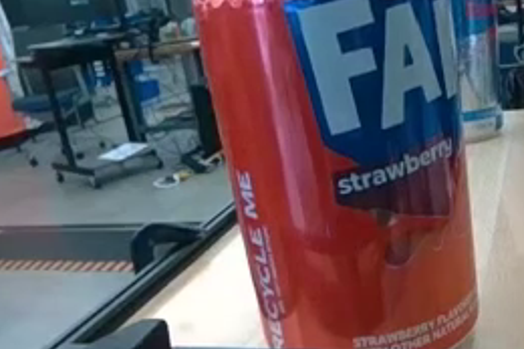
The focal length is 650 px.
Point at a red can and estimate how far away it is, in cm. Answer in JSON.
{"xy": [323, 11], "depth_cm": 16.7}
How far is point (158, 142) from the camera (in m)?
5.151
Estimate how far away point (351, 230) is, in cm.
18.7
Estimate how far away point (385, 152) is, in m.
0.180
